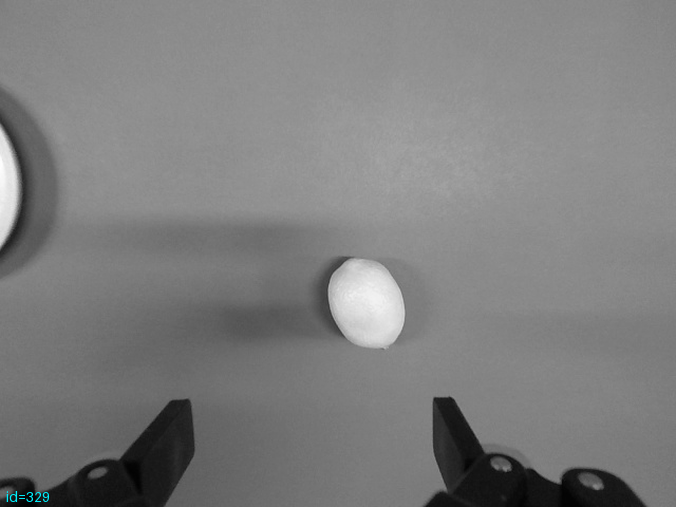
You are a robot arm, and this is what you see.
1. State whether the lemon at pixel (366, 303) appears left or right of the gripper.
right
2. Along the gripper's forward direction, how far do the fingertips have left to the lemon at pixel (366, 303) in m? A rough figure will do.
0.17m
